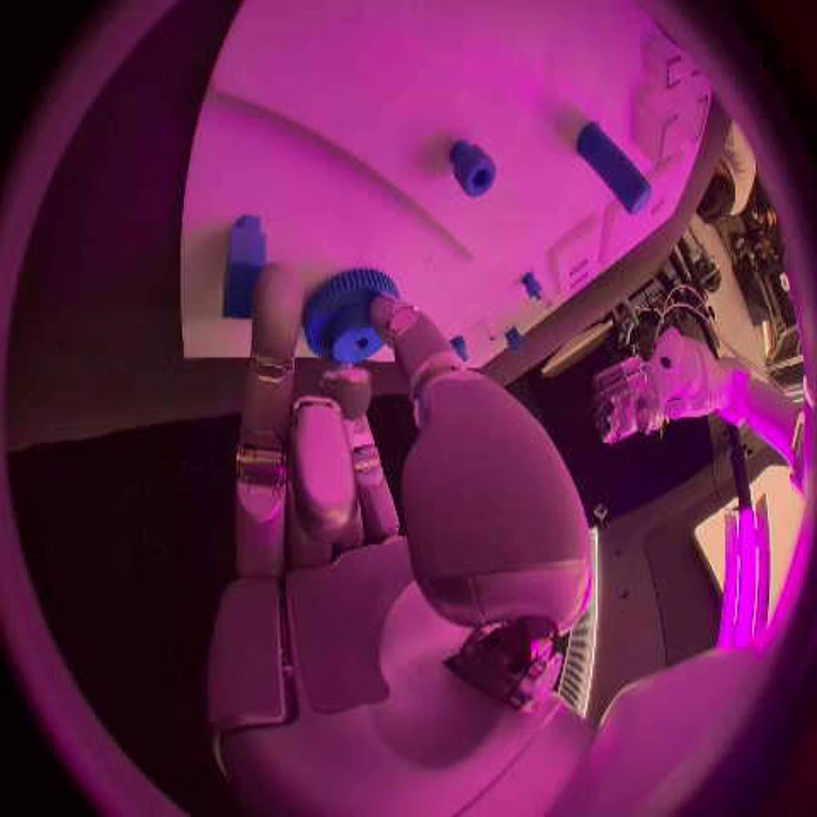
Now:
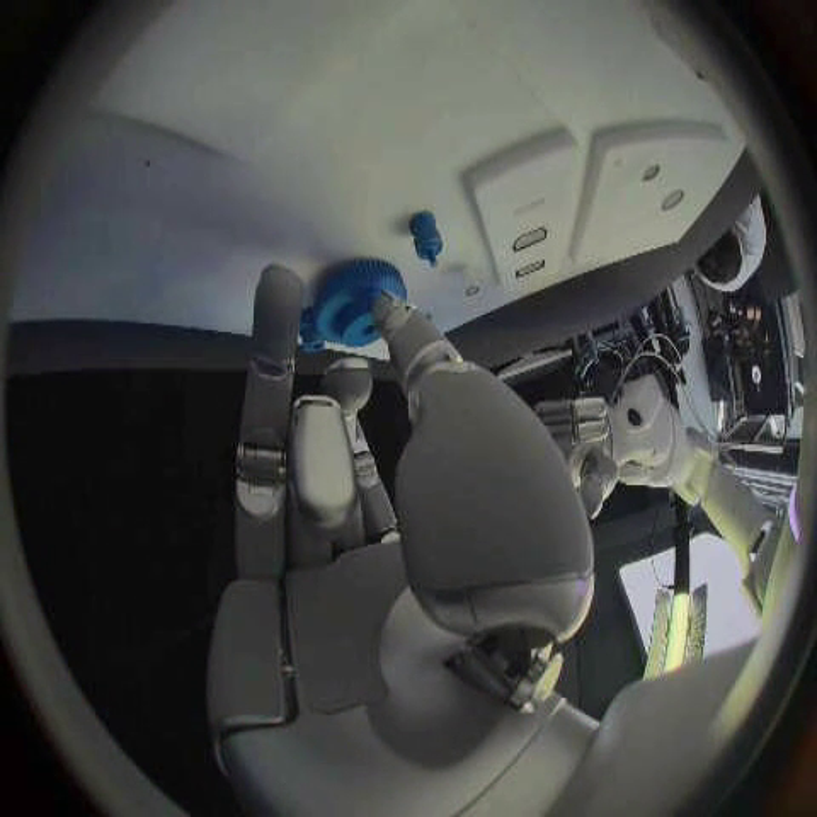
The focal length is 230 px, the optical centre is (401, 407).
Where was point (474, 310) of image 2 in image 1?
[541, 315]
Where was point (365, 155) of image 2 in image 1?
[514, 255]
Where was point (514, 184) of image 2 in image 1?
[572, 248]
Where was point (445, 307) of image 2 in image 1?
[526, 318]
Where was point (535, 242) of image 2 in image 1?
[581, 266]
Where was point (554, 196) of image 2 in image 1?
[590, 243]
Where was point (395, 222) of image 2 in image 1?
[516, 280]
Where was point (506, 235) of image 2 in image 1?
[564, 269]
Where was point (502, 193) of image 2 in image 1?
[567, 254]
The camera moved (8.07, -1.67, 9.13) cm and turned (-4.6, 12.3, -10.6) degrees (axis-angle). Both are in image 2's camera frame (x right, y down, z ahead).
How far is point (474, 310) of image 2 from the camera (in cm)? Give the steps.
In image 1: (541, 315)
Lens distortion: too large to triangulate
Depth by eye: about 22.3 cm
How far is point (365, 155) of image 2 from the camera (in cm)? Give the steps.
In image 1: (514, 255)
Lens distortion: too large to triangulate
Depth by eye: about 6.2 cm
